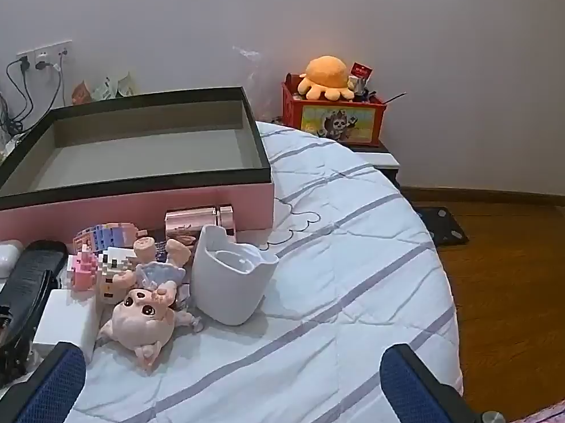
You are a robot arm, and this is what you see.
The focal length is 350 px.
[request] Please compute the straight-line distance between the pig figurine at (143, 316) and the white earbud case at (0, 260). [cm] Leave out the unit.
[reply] 16.5
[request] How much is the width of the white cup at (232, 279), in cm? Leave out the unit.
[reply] 5.0
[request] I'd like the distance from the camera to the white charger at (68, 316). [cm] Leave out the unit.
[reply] 22.1
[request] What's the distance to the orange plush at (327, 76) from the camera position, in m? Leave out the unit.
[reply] 1.007
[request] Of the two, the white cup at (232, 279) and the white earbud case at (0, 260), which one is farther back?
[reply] white earbud case
